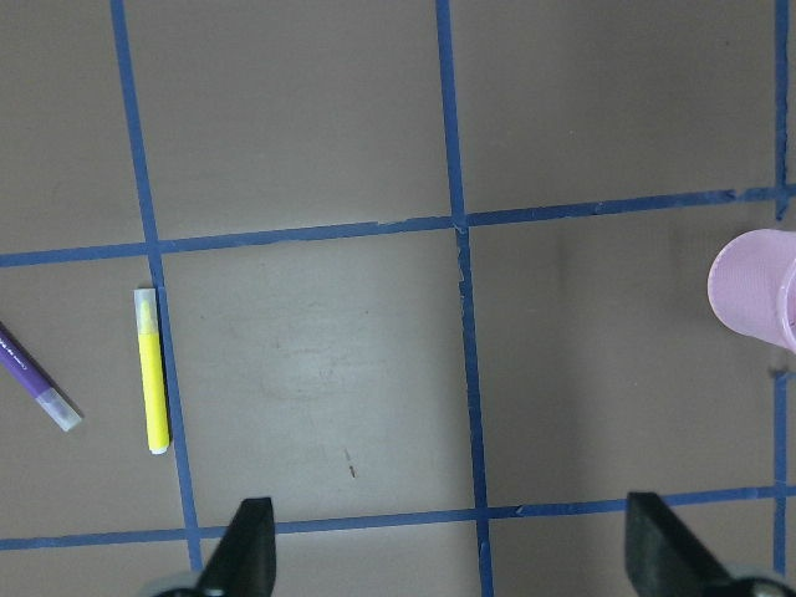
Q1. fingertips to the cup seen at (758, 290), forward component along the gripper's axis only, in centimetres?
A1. 22.4 cm

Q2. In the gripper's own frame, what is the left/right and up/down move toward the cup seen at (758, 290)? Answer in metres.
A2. Right: 0.219 m, up: 0.039 m

